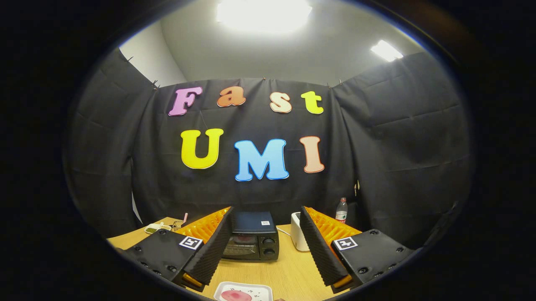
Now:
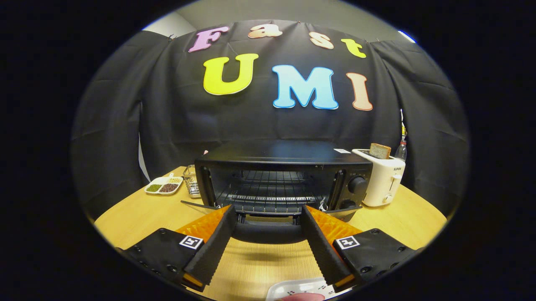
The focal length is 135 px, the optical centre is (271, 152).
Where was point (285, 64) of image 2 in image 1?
[245, 140]
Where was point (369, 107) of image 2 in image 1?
[320, 168]
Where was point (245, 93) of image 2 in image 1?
[214, 167]
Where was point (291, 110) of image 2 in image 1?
[249, 182]
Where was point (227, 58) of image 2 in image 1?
[198, 132]
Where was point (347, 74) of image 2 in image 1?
[300, 140]
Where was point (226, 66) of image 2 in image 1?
[198, 141]
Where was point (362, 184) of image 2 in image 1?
[270, 242]
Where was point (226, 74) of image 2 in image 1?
[198, 149]
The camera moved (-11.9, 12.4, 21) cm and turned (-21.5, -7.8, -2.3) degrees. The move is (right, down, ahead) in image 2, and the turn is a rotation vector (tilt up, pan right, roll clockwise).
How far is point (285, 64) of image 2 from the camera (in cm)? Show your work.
Match in image 1: (245, 140)
Lens distortion: too large to triangulate
Depth ≈ 54.3 cm
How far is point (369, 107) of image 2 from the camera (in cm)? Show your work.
Match in image 1: (320, 168)
Lens distortion: too large to triangulate
Depth ≈ 60.6 cm
